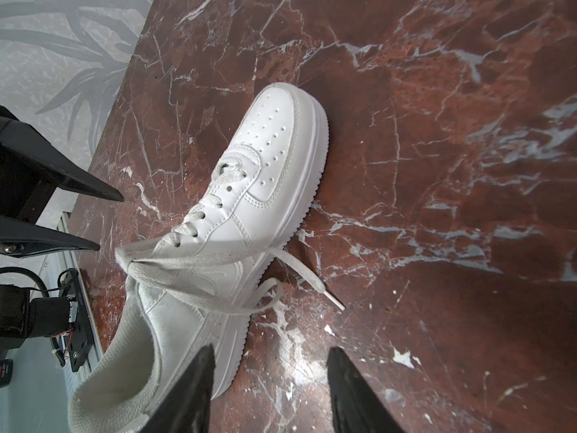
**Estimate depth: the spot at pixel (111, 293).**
approx. 38.2 cm

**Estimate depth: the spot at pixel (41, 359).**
approx. 49.9 cm

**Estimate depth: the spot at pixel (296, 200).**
approx. 19.2 cm

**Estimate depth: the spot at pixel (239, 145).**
approx. 18.3 cm

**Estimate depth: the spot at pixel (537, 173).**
approx. 14.6 cm

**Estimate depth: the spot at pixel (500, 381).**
approx. 13.7 cm

